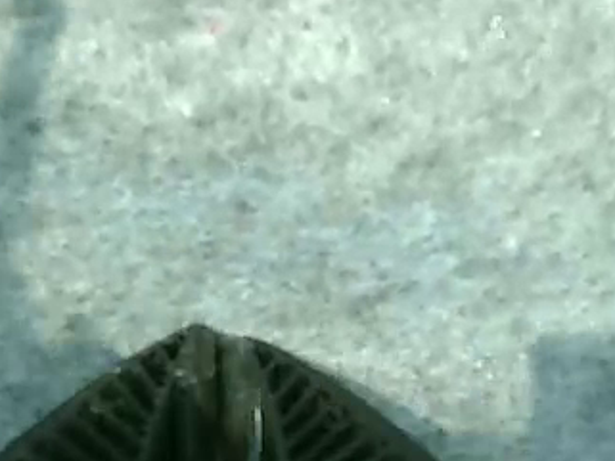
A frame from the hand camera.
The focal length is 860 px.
how far the surface at <33, 282> from the surface at <173, 280>
Use centimetres. No need to be exact.
2
how far the surface at <292, 341> from the surface at <585, 295>
Use centimetres. No need to be exact.
4
how far the surface at <594, 299> from the surface at <192, 395>
Use centimetres. No need to be exact.
5
Judge whether the surface at <173, 280> lies more than 5 cm away from the camera.
Yes.
does the surface at <585, 295> exceed 9 cm in distance from the camera
Yes.
From this vantage point, how far off is the surface at <292, 341>? Use centimetres. No need to be exact.
12
How far is the surface at <546, 161> from me, looking through this camera? Use centimetres. No need to be exact.
11
